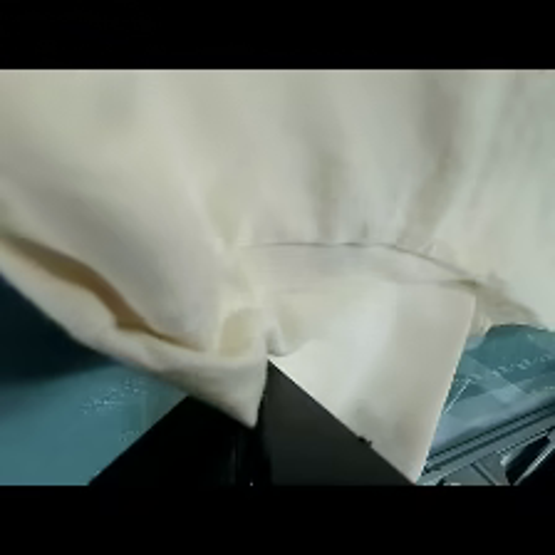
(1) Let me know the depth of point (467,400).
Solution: 35.0cm.
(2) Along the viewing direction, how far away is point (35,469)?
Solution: 16.2cm.
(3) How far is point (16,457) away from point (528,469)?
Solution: 56.8cm.
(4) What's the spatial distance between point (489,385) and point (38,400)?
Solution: 28.9cm.
